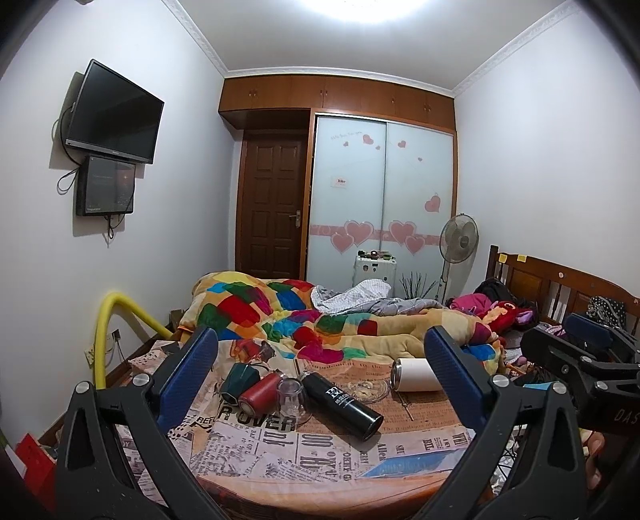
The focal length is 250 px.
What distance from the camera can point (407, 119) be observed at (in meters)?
2.131

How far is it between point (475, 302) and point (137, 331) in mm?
2260

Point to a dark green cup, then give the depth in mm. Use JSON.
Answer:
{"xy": [236, 382], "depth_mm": 460}

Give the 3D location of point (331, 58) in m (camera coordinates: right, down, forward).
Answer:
(0.115, -1.942, 1.817)

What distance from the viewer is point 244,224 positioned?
2.998 metres

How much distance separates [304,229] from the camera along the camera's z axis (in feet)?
7.786

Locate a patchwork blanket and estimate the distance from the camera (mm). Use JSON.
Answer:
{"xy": [320, 320], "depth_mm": 1062}

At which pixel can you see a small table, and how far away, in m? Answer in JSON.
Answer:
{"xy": [280, 448], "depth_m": 0.353}

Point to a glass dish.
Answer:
[366, 390]

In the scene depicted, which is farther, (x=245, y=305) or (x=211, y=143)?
(x=211, y=143)

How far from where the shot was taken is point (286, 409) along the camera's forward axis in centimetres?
41.5

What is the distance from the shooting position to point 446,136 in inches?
85.36

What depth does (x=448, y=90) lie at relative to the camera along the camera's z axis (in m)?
2.018

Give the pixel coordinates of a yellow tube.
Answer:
(104, 332)

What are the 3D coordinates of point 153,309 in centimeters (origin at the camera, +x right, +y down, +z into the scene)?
(-120.7, 37.1, 146.6)

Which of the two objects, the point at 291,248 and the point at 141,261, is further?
the point at 291,248

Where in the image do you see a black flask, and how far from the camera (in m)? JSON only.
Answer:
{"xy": [340, 402], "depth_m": 0.420}

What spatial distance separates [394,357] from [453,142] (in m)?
2.409

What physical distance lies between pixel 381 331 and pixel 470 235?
1.428 m

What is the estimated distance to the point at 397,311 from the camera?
103.6 cm

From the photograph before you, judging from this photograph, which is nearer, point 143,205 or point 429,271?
point 143,205

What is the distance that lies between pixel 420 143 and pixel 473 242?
3.789 feet

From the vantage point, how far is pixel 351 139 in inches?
87.85
